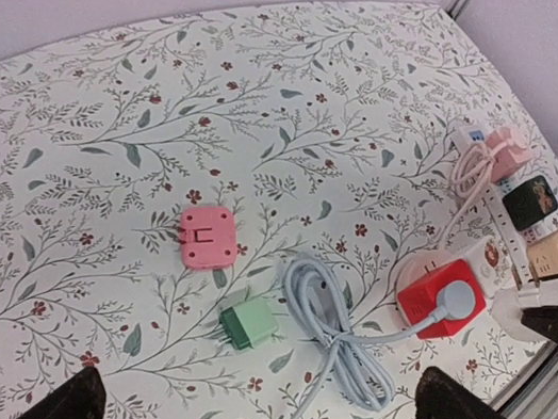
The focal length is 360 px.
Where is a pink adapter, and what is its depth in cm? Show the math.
Location: (207, 227)
Endpoints: (208, 207), (208, 269)
Size in the image = 269 - 207 = 62 px
Physical size ~ 6.6 cm
Distance from the camera = focal length * physical size / size in the image = 360 * 6.6 / 62 = 38.3 cm
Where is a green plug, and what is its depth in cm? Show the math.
Location: (249, 323)
Endpoints: (227, 335), (270, 312)
Size in the image = sqrt((270 - 227)**2 + (335 - 312)**2) = 49 px
Physical size ~ 4.7 cm
Distance from the camera = focal length * physical size / size in the image = 360 * 4.7 / 49 = 34.5 cm
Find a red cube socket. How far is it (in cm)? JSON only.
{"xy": [417, 297], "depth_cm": 32.5}
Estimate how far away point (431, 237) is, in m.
0.435
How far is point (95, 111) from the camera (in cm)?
42.4
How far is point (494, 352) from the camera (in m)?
0.382
